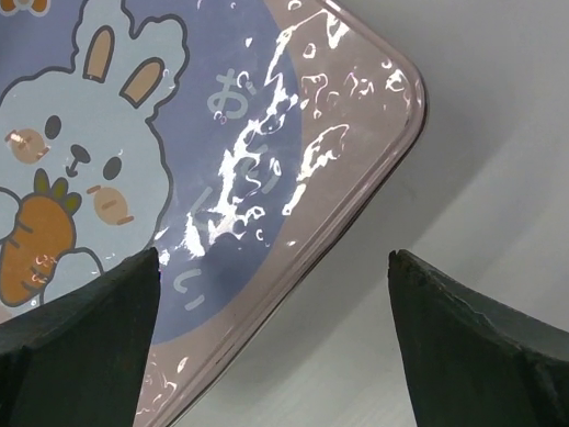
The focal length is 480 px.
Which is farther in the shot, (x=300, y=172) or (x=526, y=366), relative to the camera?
(x=300, y=172)

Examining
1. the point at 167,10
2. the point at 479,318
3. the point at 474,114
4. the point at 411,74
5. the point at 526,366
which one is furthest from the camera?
the point at 474,114

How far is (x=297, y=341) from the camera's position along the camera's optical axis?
233 mm

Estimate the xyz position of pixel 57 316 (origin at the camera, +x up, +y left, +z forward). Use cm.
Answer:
(-2.0, 4.4, 9.1)

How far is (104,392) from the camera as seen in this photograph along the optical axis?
101 mm

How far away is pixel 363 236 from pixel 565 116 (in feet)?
0.320

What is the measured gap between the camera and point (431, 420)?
0.359 feet

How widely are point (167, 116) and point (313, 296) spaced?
0.361 ft

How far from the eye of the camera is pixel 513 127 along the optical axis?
20.1 centimetres

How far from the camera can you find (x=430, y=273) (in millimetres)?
119

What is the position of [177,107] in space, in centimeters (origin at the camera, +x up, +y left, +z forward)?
(3.9, 3.9, 17.1)

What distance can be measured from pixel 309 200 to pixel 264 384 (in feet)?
0.406

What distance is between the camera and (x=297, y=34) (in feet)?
0.510

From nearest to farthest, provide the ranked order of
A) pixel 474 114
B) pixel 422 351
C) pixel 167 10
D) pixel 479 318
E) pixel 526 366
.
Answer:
pixel 526 366 → pixel 479 318 → pixel 422 351 → pixel 167 10 → pixel 474 114

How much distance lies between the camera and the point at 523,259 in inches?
8.11

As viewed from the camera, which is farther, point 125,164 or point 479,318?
point 125,164

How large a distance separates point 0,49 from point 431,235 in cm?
19.8

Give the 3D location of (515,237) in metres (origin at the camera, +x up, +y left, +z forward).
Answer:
(-0.010, -0.100, 0.206)

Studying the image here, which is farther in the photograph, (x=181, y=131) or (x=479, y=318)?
(x=181, y=131)

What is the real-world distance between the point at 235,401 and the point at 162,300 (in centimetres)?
9.6

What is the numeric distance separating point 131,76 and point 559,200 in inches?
7.13

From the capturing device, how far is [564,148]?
19.8 centimetres

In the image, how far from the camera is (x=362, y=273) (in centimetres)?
22.2
